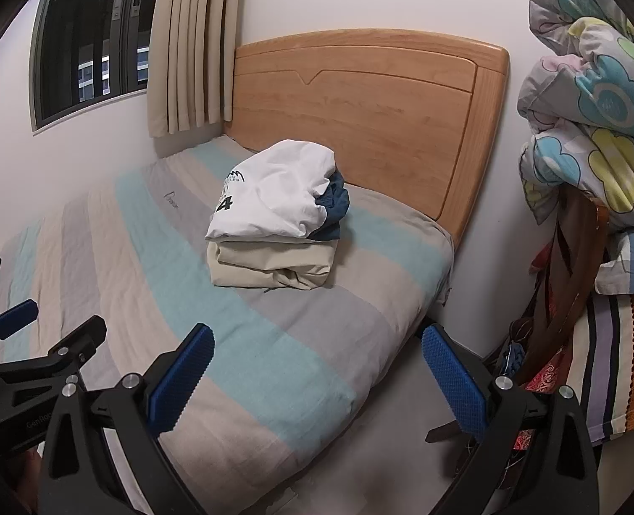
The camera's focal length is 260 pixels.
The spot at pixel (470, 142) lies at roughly 54.3cm from the camera.
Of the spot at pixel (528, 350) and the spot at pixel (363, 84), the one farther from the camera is the spot at pixel (363, 84).
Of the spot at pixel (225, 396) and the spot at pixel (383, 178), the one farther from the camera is the spot at pixel (383, 178).
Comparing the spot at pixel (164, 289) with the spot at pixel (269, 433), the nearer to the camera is the spot at pixel (269, 433).
